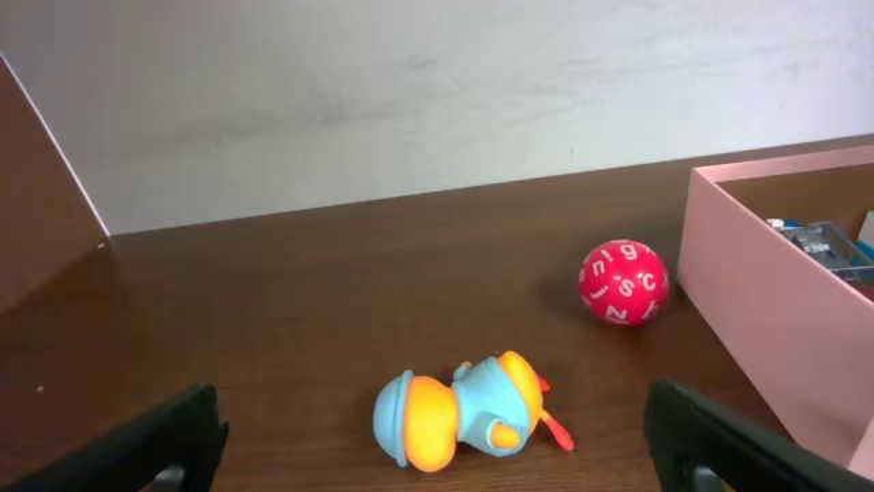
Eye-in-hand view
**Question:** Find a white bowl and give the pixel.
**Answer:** This photo doesn't show any white bowl.

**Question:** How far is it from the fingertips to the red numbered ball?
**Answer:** 25.8 centimetres

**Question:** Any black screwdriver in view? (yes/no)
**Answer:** No

